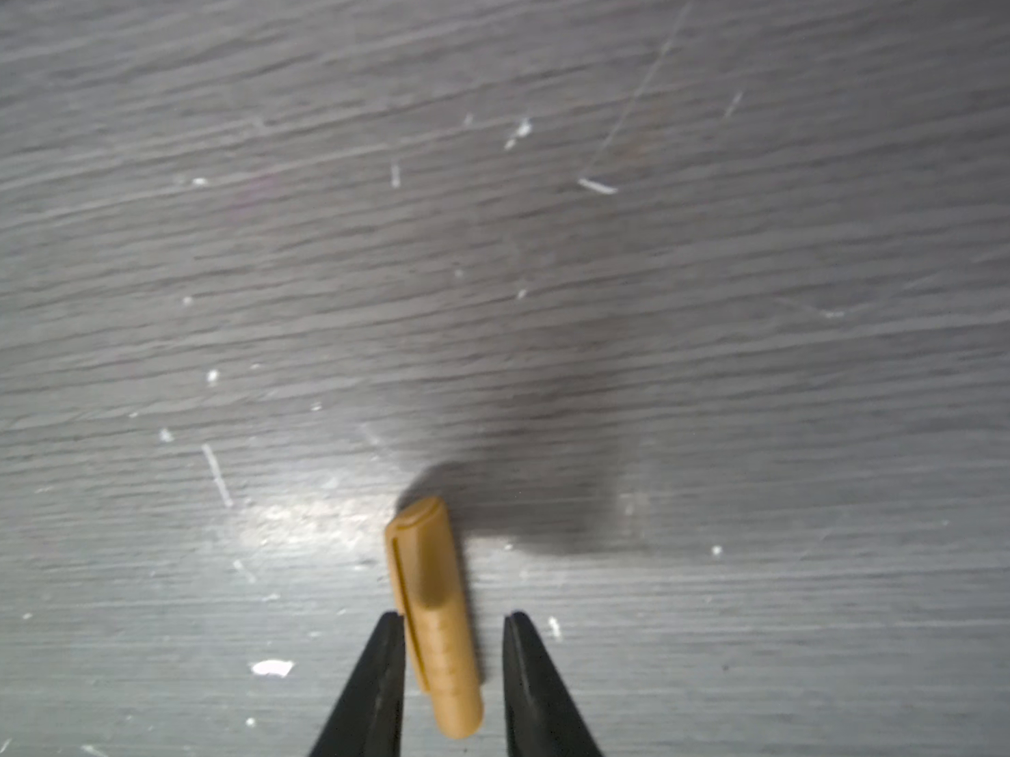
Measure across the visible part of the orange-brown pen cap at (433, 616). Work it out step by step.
Real size ≈ 6.0 cm
Edge pixels: (411, 505), (457, 738)
Size in the image = √((457 − 411)² + (738 − 505)²) = 237 px
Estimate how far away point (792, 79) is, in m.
0.08
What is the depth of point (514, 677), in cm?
8.1
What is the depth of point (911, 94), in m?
0.08
